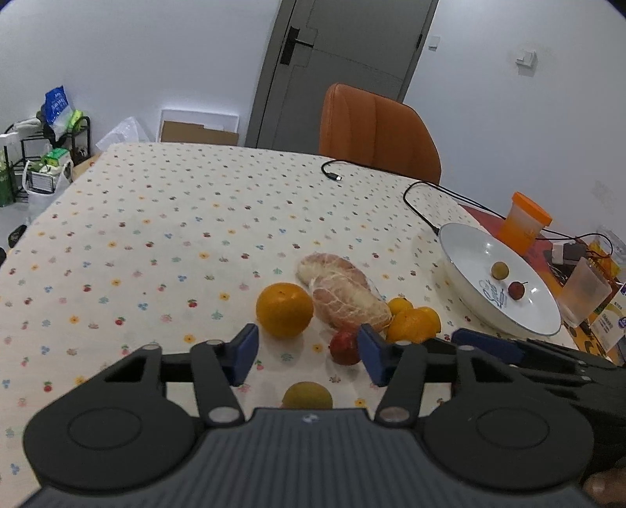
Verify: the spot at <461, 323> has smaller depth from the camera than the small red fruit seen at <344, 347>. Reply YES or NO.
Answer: NO
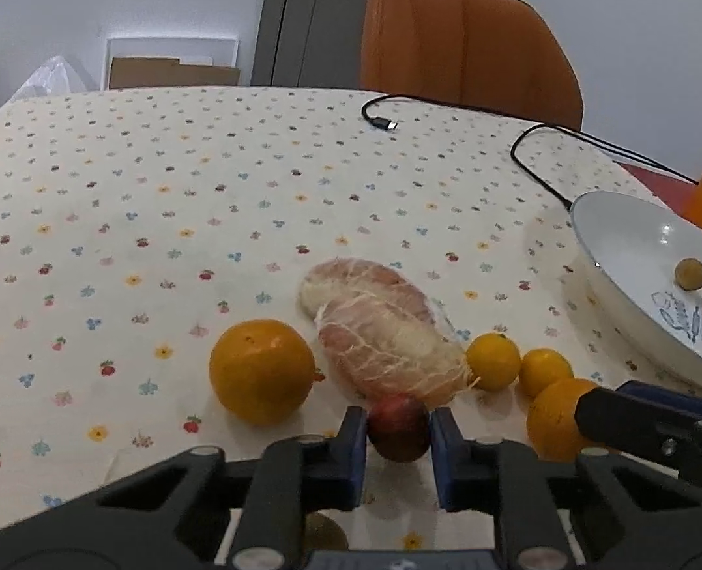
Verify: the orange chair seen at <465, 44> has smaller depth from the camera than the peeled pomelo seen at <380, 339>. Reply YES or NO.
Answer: NO
